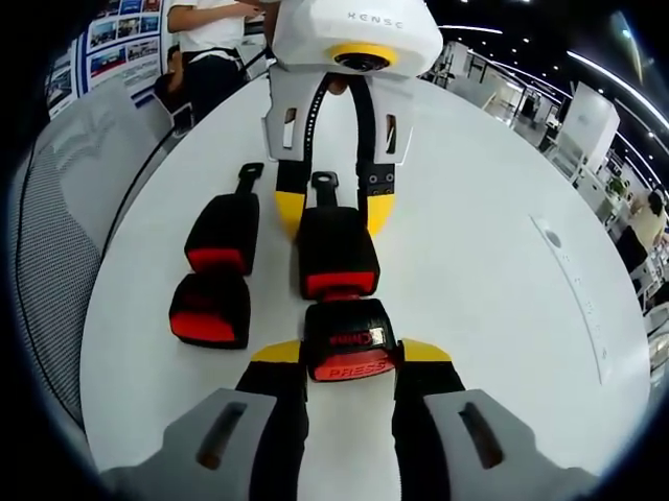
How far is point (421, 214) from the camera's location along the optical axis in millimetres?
225

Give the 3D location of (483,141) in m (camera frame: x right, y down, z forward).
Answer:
(0.350, -0.270, 0.418)

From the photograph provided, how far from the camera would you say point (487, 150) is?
38.5 cm

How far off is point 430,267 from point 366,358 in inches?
4.05

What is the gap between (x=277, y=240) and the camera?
0.596 feet

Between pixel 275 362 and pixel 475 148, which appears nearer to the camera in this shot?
pixel 275 362

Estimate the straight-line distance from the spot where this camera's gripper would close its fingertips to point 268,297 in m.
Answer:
0.067

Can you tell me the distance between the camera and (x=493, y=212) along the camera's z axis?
0.827 ft

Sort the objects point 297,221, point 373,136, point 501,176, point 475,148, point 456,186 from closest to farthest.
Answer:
point 373,136
point 297,221
point 456,186
point 501,176
point 475,148

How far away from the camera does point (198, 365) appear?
0.109 m

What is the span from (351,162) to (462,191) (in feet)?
0.516

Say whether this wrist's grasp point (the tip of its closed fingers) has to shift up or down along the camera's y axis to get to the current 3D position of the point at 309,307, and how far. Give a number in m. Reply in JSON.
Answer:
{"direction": "up", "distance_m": 0.026}

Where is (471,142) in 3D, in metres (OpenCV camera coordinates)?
(0.292, -0.243, 0.394)

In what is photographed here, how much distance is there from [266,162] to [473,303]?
0.280 m

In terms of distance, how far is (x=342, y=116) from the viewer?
15.31 inches

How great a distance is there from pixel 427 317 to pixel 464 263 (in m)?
0.076

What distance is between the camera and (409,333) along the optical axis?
0.143 m

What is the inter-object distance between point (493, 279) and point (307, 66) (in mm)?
234

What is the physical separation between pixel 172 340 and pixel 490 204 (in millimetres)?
388

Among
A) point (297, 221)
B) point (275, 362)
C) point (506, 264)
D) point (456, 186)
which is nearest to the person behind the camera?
point (275, 362)

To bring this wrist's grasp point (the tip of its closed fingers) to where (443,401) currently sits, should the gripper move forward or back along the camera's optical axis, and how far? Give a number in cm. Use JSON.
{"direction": "back", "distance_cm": 6.8}

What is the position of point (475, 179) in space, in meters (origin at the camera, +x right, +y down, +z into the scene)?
(0.212, -0.114, 0.295)

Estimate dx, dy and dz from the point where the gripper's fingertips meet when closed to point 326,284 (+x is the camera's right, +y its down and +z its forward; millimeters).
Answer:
(-14, -40, 13)

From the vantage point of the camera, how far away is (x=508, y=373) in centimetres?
12.2

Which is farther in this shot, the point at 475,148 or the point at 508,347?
the point at 475,148

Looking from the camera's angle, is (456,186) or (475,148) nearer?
(456,186)

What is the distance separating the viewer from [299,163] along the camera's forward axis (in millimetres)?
137
